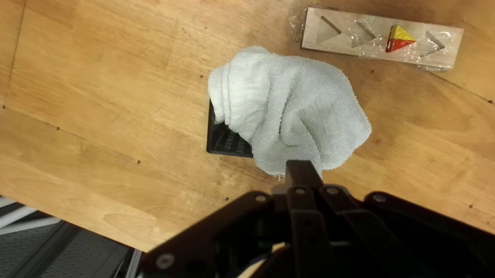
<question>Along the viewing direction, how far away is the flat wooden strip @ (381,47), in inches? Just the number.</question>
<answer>15.4</answer>
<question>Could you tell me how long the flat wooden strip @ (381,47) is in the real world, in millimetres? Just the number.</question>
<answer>214</answer>
